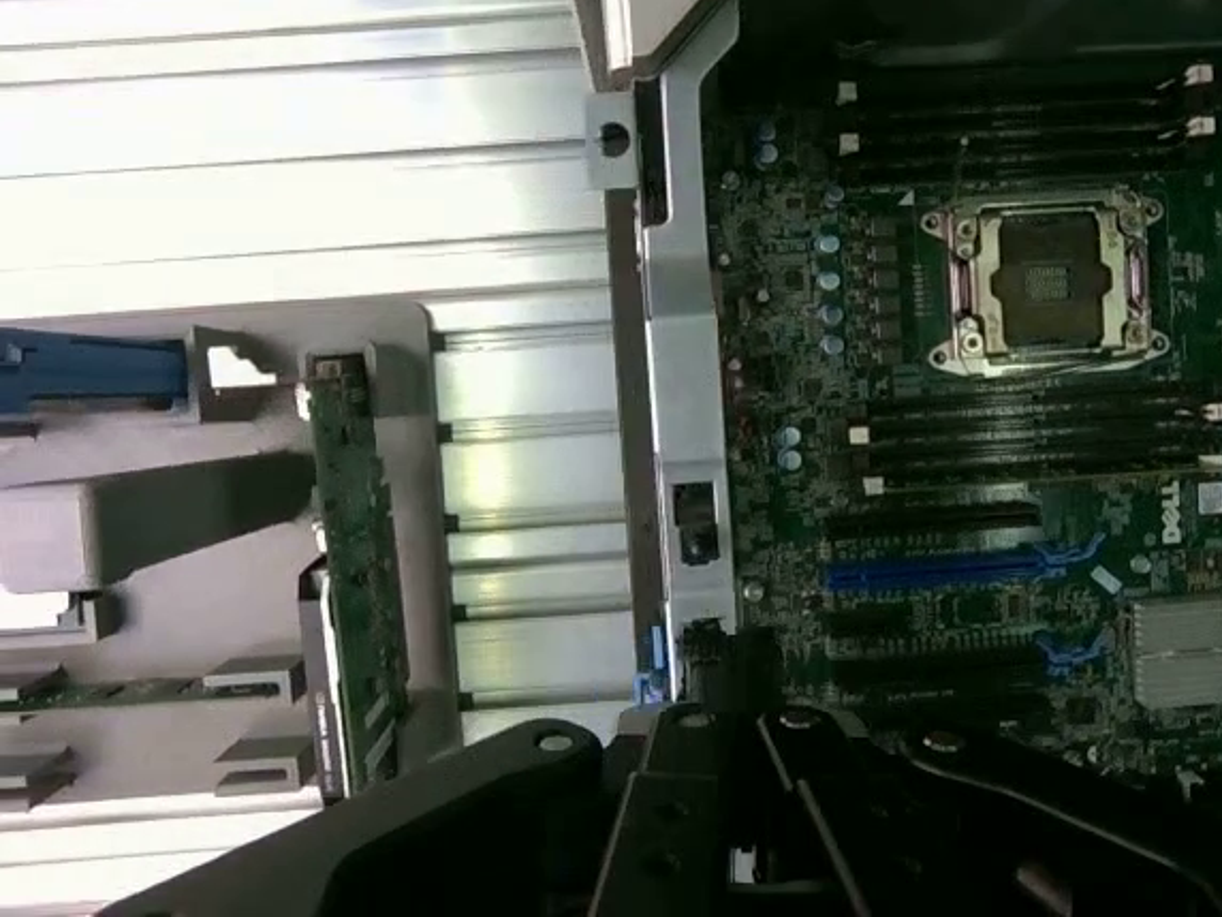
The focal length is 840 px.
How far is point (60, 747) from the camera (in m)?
0.361
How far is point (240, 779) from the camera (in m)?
0.344
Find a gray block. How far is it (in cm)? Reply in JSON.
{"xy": [73, 537], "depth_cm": 22.1}
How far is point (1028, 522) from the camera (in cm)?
35.1
